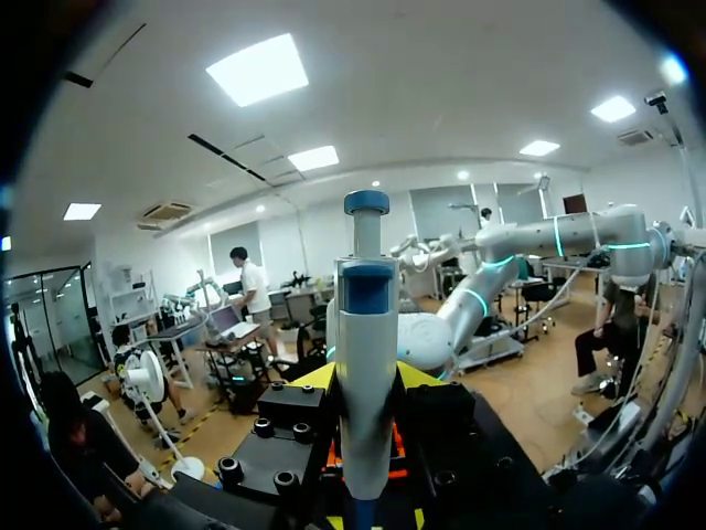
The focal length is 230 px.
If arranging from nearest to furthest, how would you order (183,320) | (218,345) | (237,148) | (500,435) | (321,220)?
1. (500,435)
2. (218,345)
3. (237,148)
4. (183,320)
5. (321,220)

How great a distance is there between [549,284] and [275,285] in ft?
17.113

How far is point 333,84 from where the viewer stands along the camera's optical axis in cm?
138.2

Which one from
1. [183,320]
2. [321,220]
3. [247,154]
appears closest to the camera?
[247,154]

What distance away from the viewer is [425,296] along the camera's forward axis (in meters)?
5.224

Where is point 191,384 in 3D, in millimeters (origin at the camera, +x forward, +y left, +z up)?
(2181, 2242, -1404)

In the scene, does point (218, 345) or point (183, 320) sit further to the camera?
point (183, 320)

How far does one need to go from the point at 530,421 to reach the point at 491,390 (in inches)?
20.17

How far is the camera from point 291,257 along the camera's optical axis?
512.7cm

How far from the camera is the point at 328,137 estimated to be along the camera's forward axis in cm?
232.1

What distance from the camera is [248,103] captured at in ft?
4.139

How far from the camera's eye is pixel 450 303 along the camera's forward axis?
1.632 ft

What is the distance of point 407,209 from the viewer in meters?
5.129

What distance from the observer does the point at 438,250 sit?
1.735m

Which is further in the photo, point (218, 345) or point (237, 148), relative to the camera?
point (237, 148)

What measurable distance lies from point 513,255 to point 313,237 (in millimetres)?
4869

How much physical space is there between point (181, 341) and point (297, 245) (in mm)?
3376

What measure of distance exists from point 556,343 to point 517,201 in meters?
4.445

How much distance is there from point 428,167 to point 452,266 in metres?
1.753

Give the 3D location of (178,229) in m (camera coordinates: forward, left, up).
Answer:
(3.550, 3.749, 0.953)

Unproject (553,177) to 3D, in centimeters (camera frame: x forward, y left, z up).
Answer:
(350.0, -408.8, 214.9)

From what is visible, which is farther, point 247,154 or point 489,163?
point 489,163

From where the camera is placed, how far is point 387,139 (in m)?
2.611
